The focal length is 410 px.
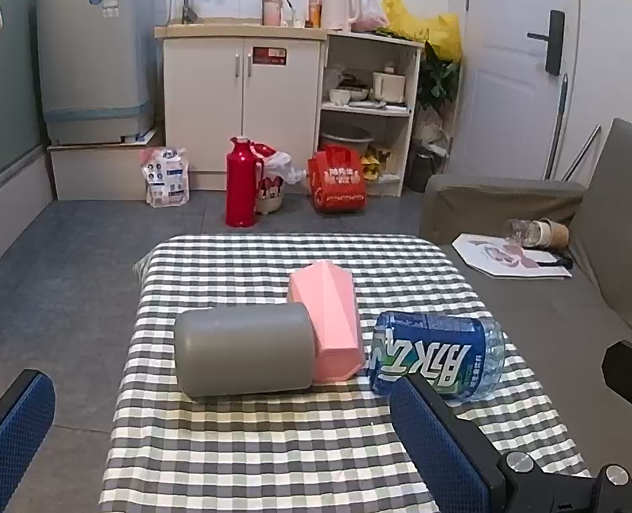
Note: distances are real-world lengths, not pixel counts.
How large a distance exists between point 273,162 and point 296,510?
61.65 inches

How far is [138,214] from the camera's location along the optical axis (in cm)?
167.2

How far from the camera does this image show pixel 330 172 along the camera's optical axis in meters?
1.78

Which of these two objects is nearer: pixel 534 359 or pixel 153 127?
pixel 534 359

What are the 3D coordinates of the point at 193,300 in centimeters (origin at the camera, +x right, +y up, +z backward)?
(-12.8, -4.6, -41.6)

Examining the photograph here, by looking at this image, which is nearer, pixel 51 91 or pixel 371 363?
pixel 371 363

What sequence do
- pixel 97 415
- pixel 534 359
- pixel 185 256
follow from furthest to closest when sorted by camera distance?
pixel 97 415 > pixel 534 359 > pixel 185 256

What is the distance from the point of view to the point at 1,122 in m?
1.20

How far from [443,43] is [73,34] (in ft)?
5.73

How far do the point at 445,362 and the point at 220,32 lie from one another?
1709 millimetres

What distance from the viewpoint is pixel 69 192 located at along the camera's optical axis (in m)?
1.71

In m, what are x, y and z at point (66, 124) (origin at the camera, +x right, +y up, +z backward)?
(-1.107, 0.620, -1.546)

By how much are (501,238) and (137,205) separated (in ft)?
4.94

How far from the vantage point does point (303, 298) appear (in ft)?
1.20

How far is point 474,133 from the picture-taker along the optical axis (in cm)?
196.3

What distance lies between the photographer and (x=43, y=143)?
1.58 metres

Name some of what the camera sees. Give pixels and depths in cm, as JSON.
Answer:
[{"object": "grey cup", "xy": [245, 359], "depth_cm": 29.2}, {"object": "bench", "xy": [270, 502], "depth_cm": 24.3}, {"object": "pink faceted cup", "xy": [330, 319], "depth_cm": 34.0}]

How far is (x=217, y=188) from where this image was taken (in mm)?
1941
